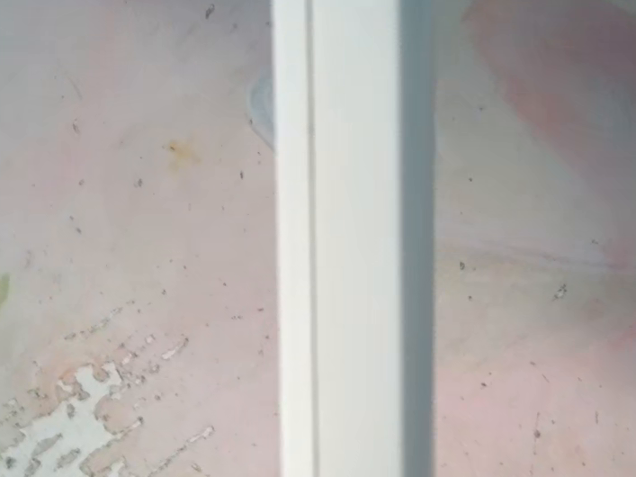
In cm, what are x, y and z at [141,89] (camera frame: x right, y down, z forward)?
(-10.2, -7.9, 38.6)

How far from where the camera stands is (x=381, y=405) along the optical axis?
0.06 m

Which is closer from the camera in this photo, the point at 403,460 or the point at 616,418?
the point at 403,460

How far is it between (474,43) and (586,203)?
103 millimetres

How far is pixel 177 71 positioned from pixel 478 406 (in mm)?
250

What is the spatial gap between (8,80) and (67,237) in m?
0.12

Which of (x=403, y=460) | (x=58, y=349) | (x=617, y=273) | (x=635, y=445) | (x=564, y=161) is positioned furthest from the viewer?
(x=58, y=349)

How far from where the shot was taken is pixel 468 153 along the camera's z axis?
315 mm

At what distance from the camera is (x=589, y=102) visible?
1.010ft

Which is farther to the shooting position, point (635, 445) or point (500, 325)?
point (500, 325)

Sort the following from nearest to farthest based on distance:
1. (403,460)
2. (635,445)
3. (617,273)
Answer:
(403,460), (635,445), (617,273)

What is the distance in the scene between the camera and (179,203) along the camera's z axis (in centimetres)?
35.1

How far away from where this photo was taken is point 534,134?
310mm

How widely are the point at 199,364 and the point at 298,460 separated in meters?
0.27

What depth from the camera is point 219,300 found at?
0.32 m

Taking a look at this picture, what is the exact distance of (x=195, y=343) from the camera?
319 mm

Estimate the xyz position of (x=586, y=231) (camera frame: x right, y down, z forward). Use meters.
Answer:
(0.129, -0.002, 0.285)

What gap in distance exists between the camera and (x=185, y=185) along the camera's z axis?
0.35m

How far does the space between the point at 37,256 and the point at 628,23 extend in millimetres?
340

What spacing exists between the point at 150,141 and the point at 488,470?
9.94 inches

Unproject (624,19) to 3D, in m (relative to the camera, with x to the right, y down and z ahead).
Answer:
(0.157, -0.102, 0.318)

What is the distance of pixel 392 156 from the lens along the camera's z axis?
0.06 meters

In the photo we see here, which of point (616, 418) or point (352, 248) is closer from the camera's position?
point (352, 248)
